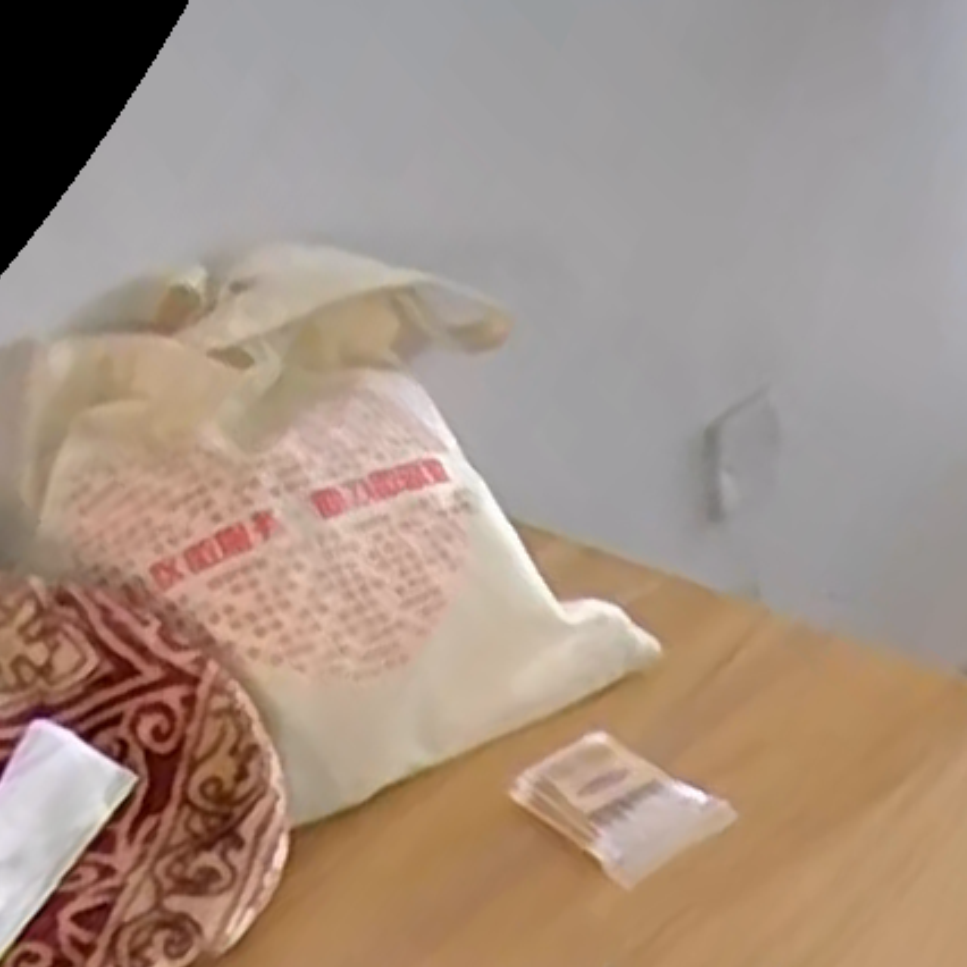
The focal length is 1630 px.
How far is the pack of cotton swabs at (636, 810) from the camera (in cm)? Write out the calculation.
Endpoints: (509, 790), (735, 819)
Physical size ≈ 10.5 cm
Size in the image = √((735 - 509)² + (819 - 790)²) = 228 px
Depth = focal length · physical size / size in the image = 1630 · 10.5 / 228 = 75.1 cm
